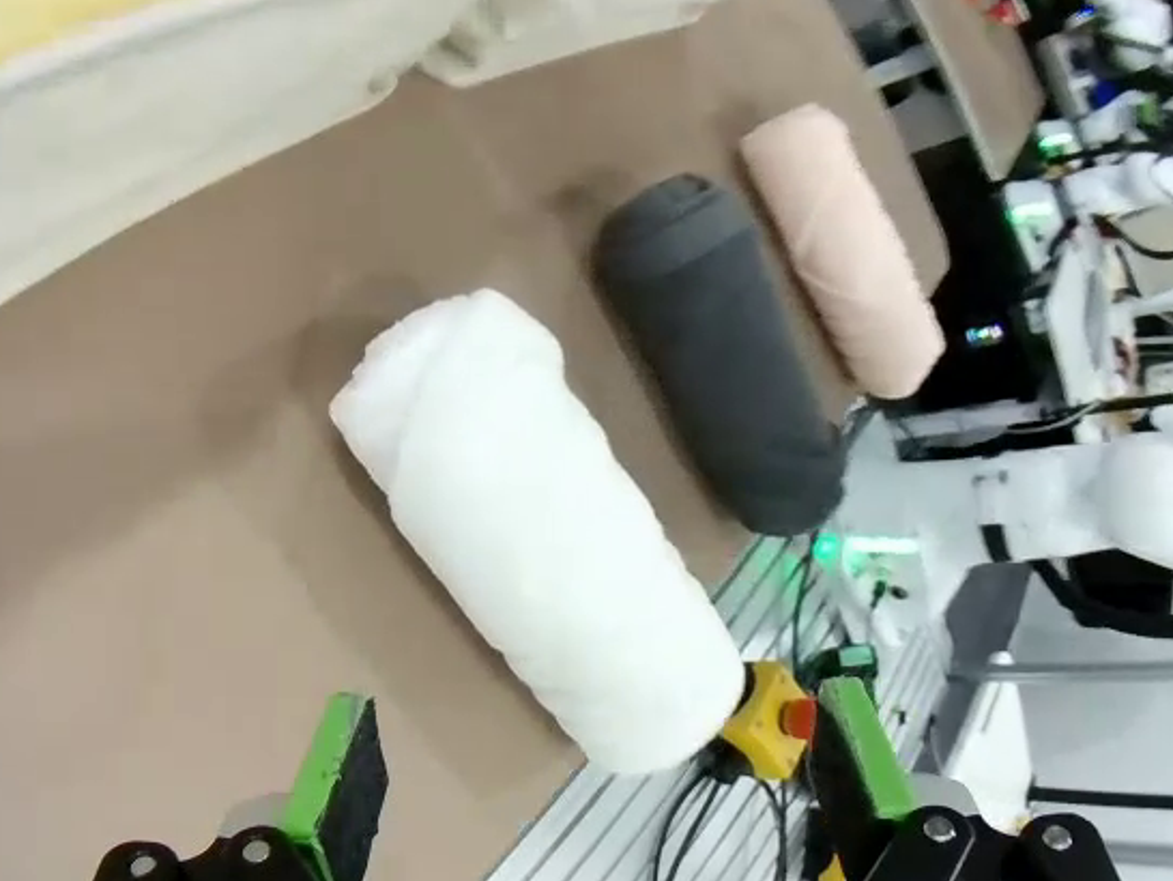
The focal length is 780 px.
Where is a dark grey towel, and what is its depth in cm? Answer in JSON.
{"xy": [684, 278], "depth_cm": 36.8}
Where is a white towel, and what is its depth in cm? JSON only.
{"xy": [460, 413], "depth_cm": 26.2}
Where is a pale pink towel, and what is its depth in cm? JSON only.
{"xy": [847, 250], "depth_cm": 49.1}
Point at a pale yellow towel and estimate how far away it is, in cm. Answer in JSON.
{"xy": [11, 26], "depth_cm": 16.8}
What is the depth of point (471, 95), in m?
0.363
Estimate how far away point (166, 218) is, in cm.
25.8
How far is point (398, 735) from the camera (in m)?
0.305
